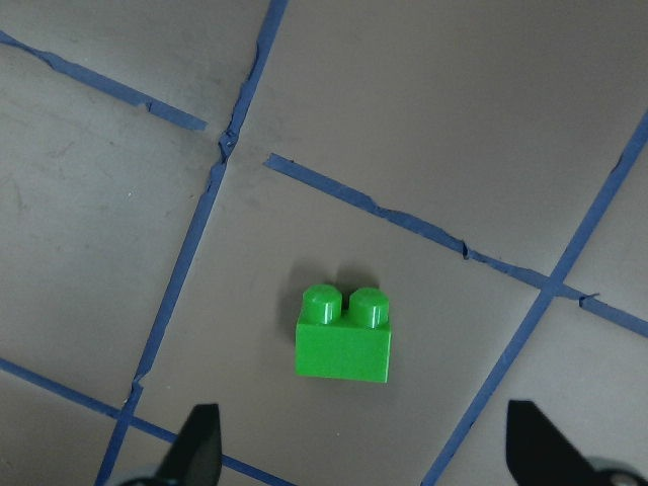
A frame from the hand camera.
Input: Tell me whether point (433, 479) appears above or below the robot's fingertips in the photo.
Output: Below.
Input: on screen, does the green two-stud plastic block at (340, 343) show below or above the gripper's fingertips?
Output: Above.
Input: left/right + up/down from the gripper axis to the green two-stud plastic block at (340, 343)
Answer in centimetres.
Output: 0.4 centimetres left / 2.3 centimetres down.
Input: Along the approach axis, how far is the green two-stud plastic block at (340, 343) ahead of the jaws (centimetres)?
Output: 14.6 centimetres.
